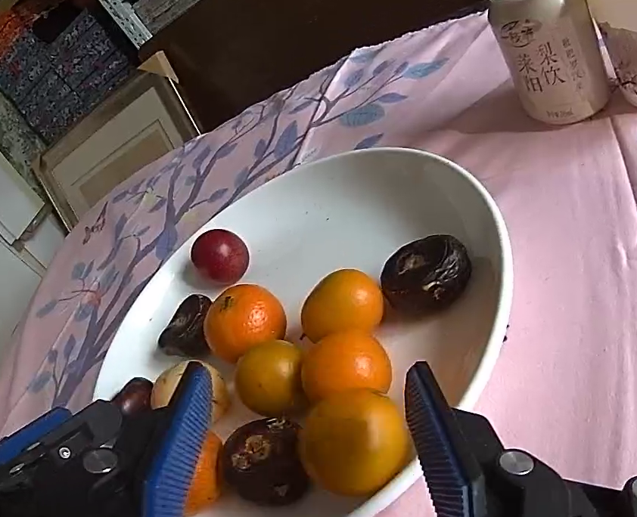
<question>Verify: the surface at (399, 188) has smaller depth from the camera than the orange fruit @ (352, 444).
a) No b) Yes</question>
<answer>a</answer>
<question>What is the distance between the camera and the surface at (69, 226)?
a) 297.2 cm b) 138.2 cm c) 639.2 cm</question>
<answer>b</answer>
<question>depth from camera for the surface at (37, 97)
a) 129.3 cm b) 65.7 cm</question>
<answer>a</answer>
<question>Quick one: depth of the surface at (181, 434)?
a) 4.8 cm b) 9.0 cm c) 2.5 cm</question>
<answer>b</answer>
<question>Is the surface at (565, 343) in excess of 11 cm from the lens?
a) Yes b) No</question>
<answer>a</answer>
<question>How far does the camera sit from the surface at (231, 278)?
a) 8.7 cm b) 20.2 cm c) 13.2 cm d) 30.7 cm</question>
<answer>d</answer>
